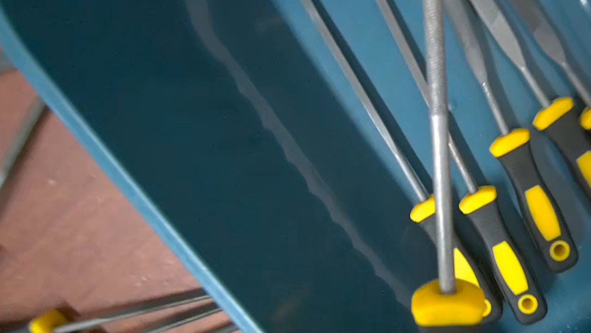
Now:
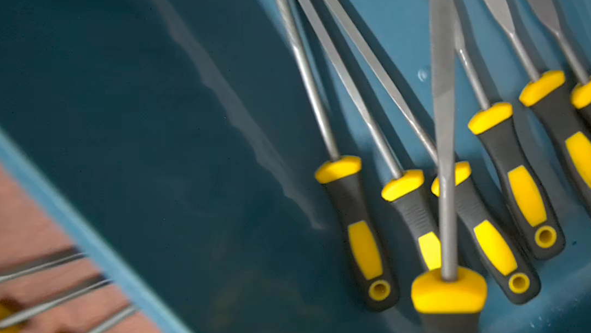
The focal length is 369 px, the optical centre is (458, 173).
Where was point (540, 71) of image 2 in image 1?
[550, 99]
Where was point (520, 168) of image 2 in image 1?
[536, 188]
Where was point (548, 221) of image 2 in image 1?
[562, 236]
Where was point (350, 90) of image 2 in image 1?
[378, 126]
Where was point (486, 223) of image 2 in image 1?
[504, 240]
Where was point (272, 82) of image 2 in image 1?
[320, 121]
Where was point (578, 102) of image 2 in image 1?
[586, 124]
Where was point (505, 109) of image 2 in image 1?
[523, 134]
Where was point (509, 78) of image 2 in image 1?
[524, 107]
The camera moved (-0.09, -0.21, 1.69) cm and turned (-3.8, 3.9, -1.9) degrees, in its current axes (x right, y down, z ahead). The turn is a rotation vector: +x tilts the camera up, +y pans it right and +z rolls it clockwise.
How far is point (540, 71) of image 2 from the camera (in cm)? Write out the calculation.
Same point in image 1: (550, 99)
Lens distortion: small, but non-square pixels can throw off triangulation
Depth ≈ 13.6 cm
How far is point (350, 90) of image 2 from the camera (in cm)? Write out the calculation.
Same point in image 1: (378, 126)
Lens distortion: small
With the camera's turn undone = (378, 126) rotated by (3.8, -3.9, 1.9) degrees = (352, 97)
Shift in y = 97 - 90 = 7 px, too small to triangulate
Depth ≈ 13.3 cm
